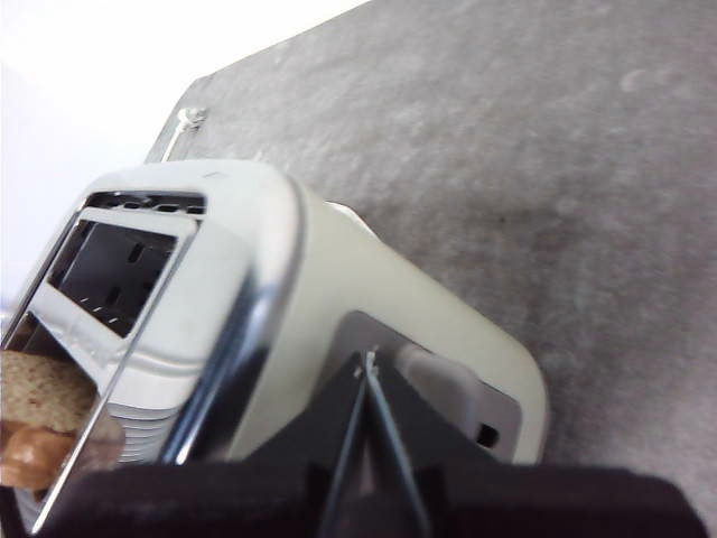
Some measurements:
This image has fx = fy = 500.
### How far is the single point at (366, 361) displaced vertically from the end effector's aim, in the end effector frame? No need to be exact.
6 mm up

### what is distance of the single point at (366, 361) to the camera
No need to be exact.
About 124 mm

